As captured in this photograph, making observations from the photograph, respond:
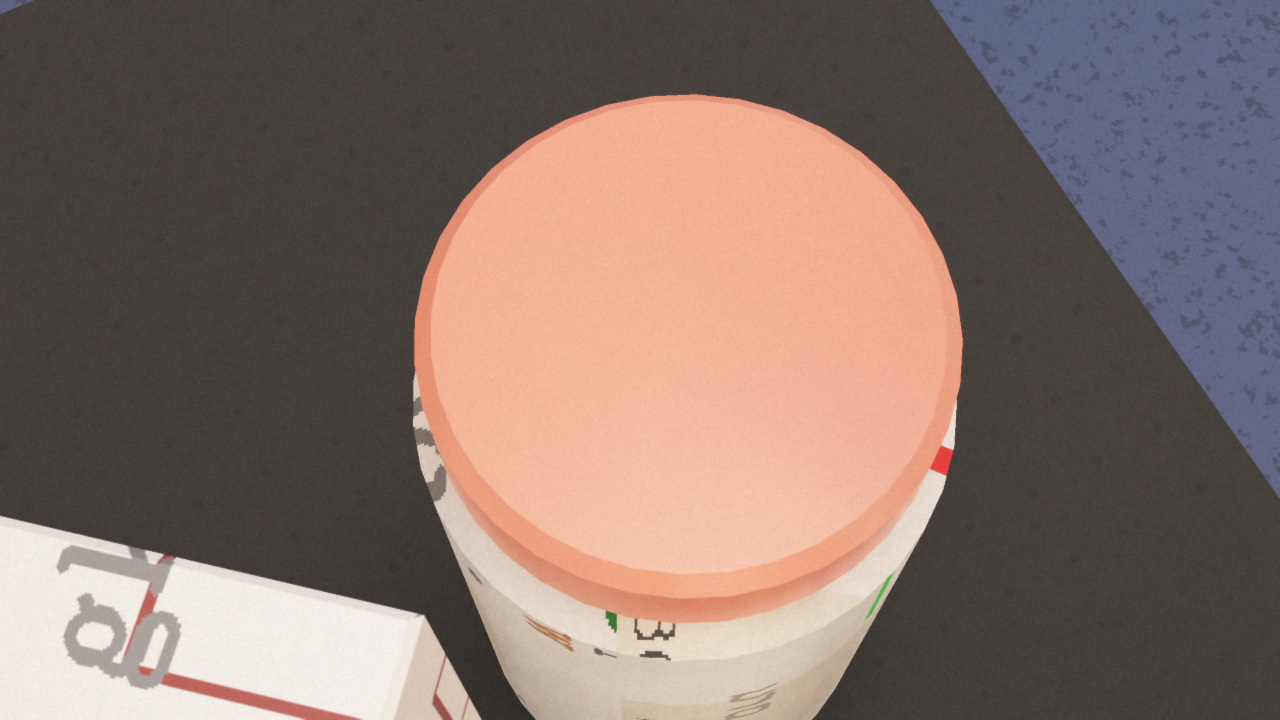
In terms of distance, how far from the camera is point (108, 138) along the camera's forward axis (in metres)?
0.317

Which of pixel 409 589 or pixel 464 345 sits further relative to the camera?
pixel 409 589

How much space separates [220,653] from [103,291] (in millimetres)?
212

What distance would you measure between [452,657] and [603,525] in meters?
0.124

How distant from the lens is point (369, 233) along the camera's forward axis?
0.309 metres

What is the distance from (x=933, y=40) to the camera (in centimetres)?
32.5

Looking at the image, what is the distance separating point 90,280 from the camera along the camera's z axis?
12.03 inches

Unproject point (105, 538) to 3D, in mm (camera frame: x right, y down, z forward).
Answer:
(-96, 32, 286)

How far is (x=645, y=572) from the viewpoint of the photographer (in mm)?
161

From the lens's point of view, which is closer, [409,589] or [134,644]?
[134,644]

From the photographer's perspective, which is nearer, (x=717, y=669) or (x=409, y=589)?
(x=717, y=669)

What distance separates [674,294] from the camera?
17.2 centimetres

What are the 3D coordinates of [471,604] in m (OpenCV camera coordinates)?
(-0.030, 0.043, 0.281)

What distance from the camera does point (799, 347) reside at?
0.557 feet

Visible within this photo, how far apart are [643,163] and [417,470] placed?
12.7 cm

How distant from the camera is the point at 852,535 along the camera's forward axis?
163mm

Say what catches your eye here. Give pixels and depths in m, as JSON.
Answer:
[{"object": "jar", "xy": [684, 407], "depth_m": 0.167}]

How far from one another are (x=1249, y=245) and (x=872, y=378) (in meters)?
0.990
